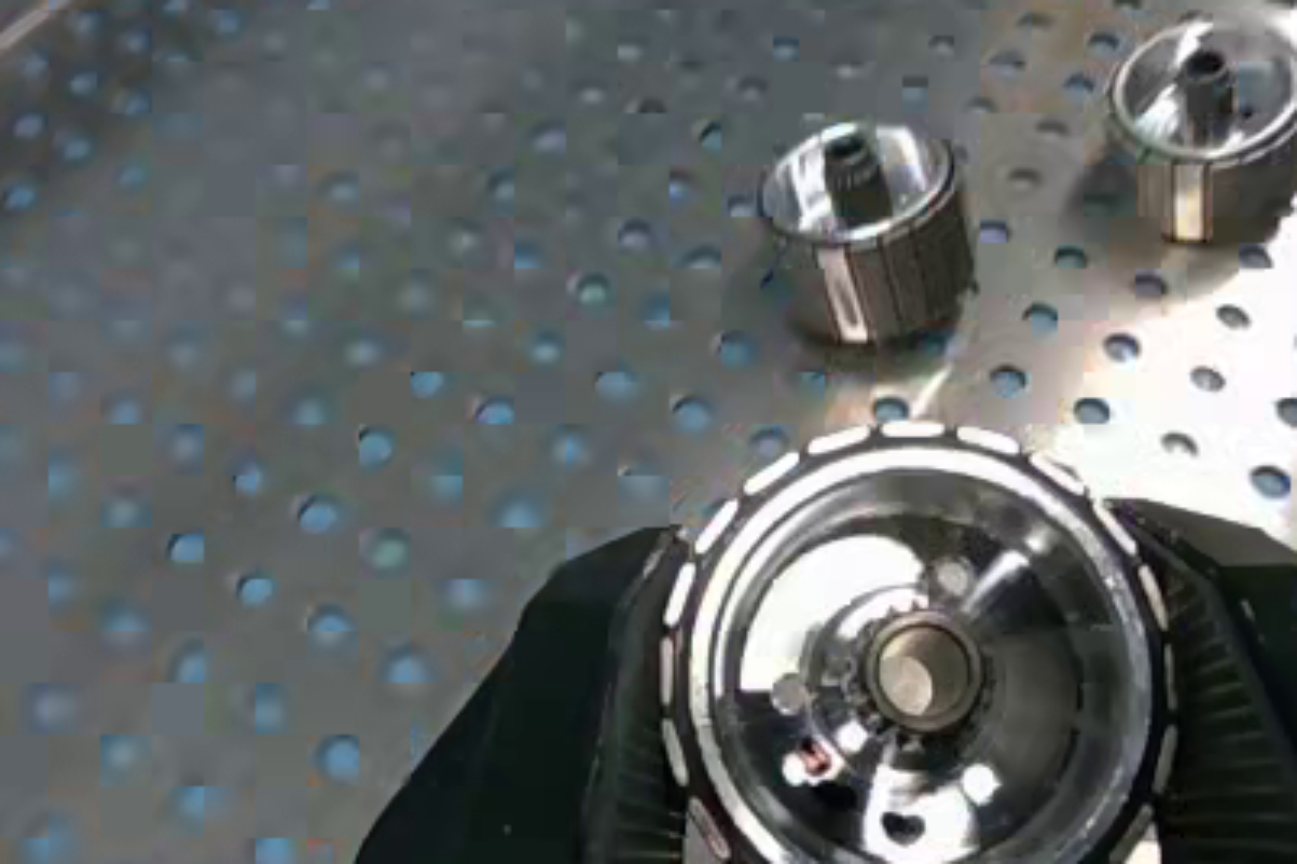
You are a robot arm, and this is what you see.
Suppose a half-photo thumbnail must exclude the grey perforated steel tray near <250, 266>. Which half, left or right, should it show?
Right.
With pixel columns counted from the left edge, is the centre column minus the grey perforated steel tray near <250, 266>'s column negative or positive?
Positive.
